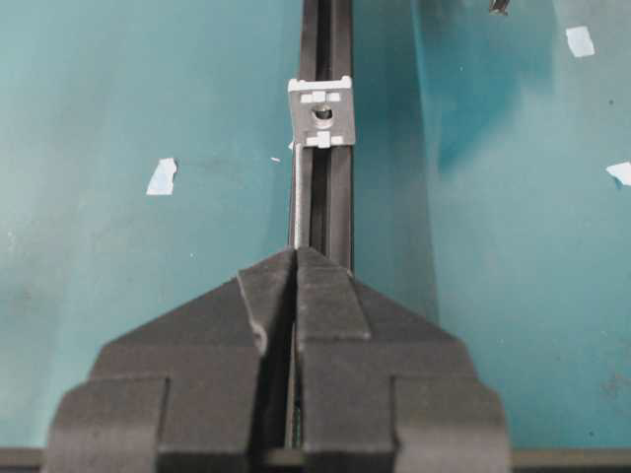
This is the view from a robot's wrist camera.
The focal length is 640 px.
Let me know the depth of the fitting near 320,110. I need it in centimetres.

about 19.7 cm

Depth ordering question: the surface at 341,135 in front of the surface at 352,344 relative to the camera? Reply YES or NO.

NO

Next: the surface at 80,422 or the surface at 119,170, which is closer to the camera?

the surface at 80,422

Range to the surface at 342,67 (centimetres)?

about 23.1 cm

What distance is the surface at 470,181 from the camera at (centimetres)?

about 24.4 cm

